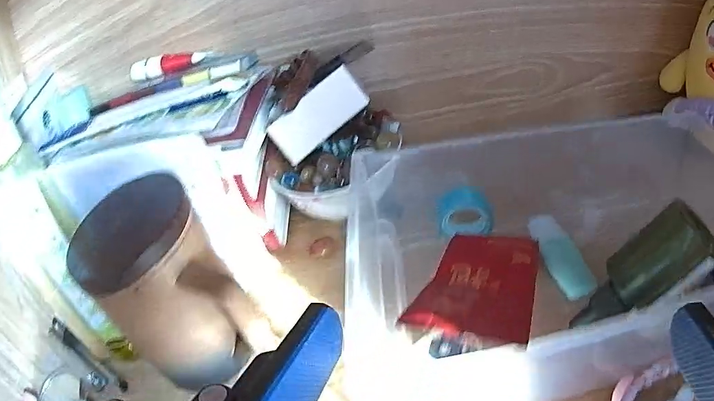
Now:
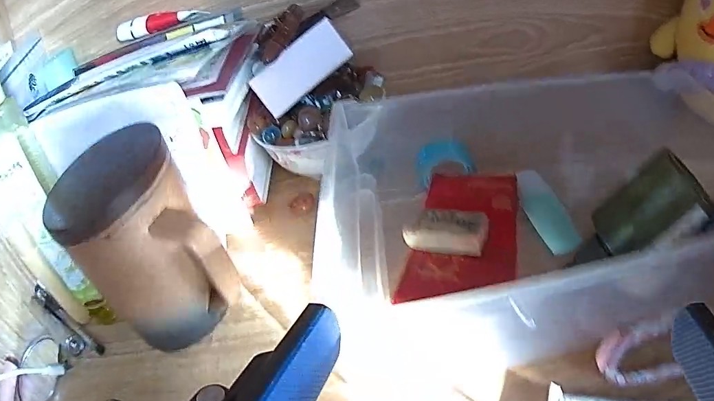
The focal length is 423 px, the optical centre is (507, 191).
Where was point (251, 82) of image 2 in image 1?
[269, 128]
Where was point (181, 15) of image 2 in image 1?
[196, 57]
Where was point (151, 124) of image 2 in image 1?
[172, 174]
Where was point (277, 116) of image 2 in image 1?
[296, 163]
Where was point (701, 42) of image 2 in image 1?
[709, 79]
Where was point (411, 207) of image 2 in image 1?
[429, 252]
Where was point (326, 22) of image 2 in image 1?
[341, 69]
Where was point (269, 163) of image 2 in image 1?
[287, 207]
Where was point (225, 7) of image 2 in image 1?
[239, 49]
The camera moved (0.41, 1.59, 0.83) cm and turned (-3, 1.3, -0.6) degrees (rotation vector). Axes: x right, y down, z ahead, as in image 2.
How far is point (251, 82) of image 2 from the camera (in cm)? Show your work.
Same point in image 1: (269, 128)
Lens distortion: too large to triangulate
Estimated depth ≈ 24.4 cm
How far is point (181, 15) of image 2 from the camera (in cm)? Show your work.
Same point in image 1: (196, 57)
Lens distortion: too large to triangulate
Estimated depth ≈ 23.3 cm
